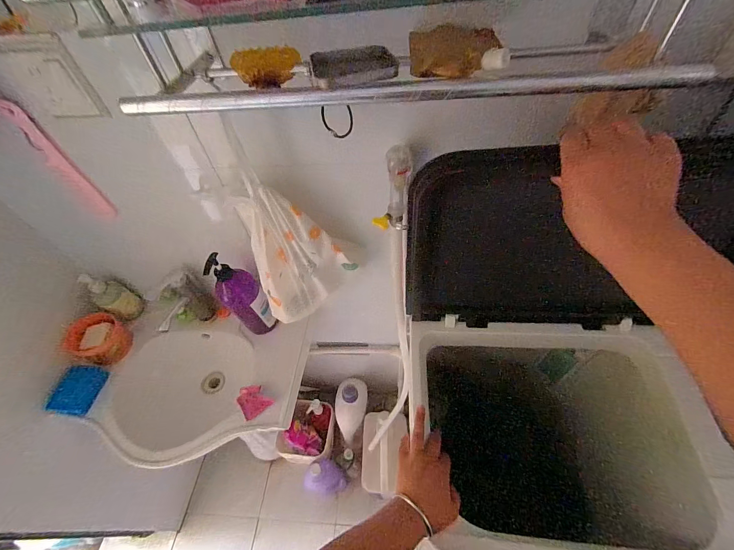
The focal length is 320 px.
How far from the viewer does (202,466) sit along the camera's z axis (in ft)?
4.460

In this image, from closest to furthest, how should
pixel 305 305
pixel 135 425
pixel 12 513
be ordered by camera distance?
pixel 305 305 < pixel 135 425 < pixel 12 513

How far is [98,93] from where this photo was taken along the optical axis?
50.5 centimetres

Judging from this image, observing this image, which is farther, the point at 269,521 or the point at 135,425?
the point at 269,521

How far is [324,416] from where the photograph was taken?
4.080ft

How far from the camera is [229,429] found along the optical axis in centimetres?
73.0

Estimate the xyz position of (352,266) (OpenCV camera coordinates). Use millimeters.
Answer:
(-31, -20, 699)

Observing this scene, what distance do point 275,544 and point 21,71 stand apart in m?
1.521

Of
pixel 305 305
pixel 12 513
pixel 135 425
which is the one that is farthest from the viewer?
pixel 12 513

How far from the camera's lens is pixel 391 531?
42.9 centimetres

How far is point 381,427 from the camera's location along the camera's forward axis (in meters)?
1.085

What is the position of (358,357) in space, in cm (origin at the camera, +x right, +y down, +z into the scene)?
(-3.6, 33.0, 127.3)

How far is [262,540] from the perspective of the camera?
1.205m

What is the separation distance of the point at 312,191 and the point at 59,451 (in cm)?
119.7

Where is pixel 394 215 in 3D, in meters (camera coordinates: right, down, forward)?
(0.039, -0.084, 0.447)

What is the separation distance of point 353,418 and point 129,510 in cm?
88.7

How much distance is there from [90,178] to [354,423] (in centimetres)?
110.4

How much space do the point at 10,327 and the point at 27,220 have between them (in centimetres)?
30.0

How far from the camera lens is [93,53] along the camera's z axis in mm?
481

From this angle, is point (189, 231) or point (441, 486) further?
point (189, 231)

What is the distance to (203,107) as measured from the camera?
352 millimetres

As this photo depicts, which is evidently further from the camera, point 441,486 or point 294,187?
point 294,187

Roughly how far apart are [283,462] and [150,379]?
755 millimetres
